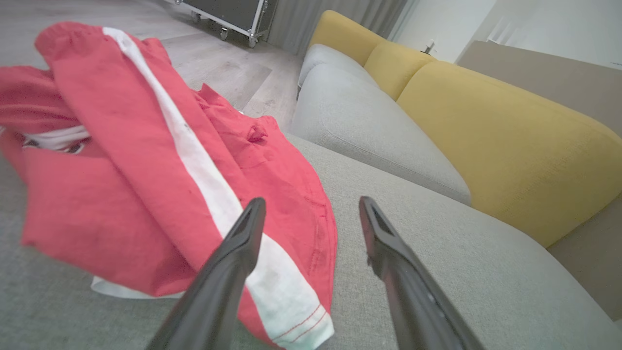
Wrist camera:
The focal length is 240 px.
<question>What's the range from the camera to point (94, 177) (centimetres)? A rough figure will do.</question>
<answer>Roughly 12 cm.</answer>
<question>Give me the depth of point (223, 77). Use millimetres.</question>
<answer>That's 1505 mm.</answer>
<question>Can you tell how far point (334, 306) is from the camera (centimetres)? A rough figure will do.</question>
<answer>Estimated at 18 cm.</answer>
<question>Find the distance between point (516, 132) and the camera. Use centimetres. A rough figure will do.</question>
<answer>Close to 73 cm.</answer>
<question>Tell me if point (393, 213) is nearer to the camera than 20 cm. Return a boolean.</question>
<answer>false</answer>
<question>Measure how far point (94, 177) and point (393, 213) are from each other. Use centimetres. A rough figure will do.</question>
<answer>Approximately 30 cm.</answer>
